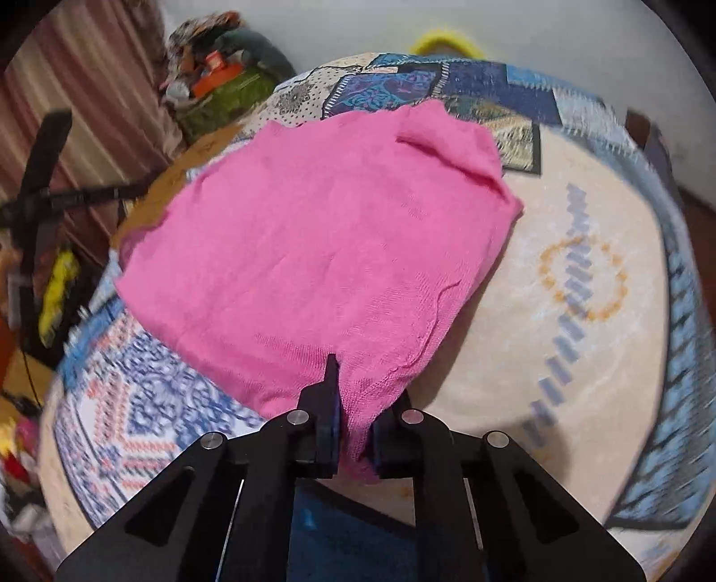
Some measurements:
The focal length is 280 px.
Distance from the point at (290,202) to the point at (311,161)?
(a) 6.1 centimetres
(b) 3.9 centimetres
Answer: b
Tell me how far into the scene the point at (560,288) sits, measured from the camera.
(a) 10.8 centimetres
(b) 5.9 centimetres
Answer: a
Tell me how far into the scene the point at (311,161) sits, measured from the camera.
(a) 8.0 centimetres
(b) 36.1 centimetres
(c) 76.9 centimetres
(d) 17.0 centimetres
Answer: d
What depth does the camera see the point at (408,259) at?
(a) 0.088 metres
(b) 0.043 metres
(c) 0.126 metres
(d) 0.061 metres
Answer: c
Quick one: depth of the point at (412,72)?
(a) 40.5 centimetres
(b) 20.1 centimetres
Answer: a
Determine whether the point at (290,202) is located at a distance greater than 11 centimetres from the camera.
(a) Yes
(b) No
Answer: a
